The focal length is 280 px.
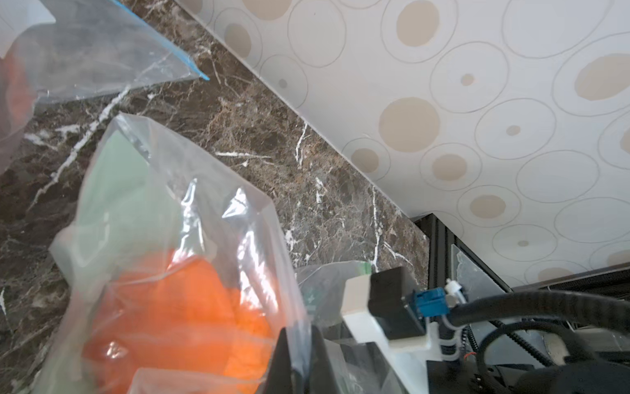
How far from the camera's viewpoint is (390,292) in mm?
182

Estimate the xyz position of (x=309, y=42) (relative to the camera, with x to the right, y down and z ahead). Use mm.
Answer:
(-12, -253, 472)

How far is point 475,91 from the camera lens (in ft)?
1.457

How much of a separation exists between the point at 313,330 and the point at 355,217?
1.245 feet

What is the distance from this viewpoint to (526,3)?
0.361 meters

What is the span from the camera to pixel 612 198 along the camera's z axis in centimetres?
48.3

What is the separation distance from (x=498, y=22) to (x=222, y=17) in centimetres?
44.5

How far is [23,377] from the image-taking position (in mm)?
186

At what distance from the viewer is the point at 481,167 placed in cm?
52.0

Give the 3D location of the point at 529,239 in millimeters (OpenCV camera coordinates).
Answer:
(429, 77, 584)

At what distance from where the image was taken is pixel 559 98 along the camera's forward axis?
0.416 metres

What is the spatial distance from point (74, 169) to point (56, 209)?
0.040 m

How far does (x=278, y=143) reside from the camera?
1.409 feet

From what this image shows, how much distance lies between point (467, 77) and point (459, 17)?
8.4 cm

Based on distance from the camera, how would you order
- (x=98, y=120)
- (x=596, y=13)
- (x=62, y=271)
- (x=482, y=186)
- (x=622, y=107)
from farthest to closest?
(x=482, y=186), (x=622, y=107), (x=596, y=13), (x=98, y=120), (x=62, y=271)

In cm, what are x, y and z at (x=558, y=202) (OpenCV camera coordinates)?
(43.0, 0.8, 51.7)

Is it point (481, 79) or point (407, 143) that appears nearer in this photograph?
point (481, 79)

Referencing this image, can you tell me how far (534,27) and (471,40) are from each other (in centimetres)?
7.1

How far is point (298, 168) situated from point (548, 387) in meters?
0.343

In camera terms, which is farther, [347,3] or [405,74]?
[405,74]

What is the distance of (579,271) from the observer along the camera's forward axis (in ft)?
1.951

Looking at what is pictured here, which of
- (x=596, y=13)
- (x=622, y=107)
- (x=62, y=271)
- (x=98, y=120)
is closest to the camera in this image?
(x=62, y=271)

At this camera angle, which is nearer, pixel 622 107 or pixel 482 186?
pixel 622 107
